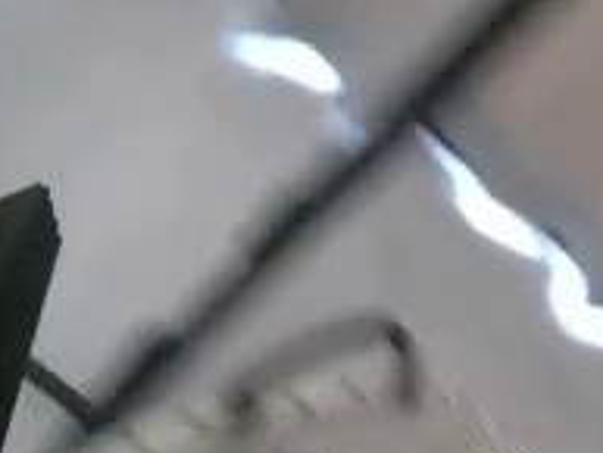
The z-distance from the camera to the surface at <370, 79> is 1.39m.
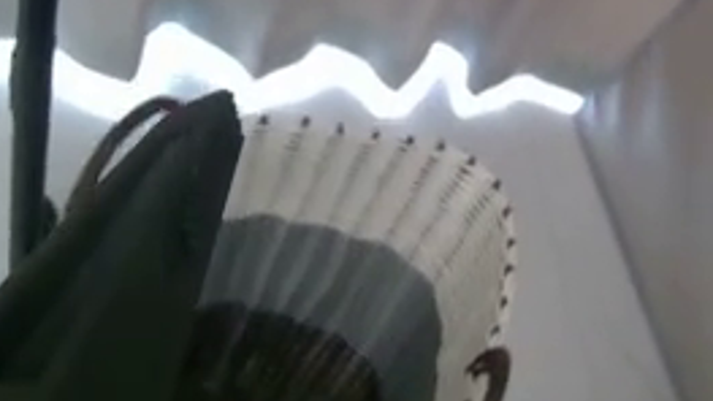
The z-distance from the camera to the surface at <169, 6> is 1.31m.
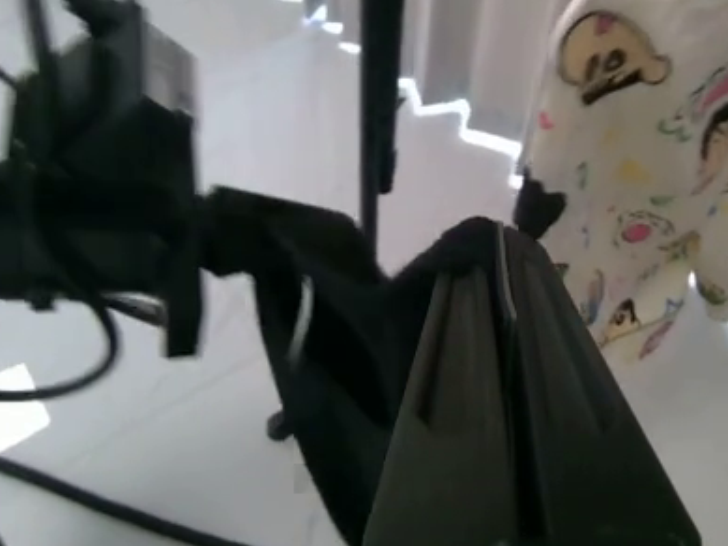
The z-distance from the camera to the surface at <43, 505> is 1.00m.
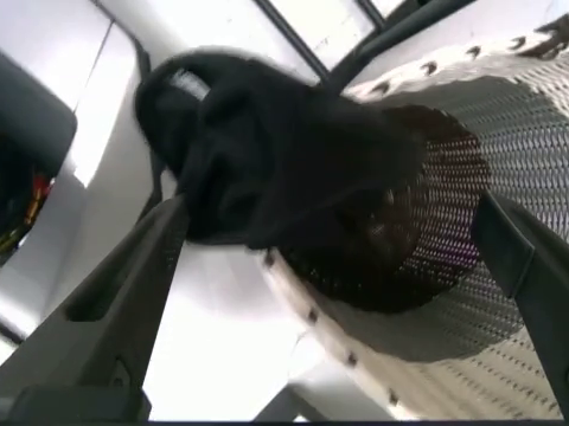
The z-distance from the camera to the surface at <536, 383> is 0.35m.
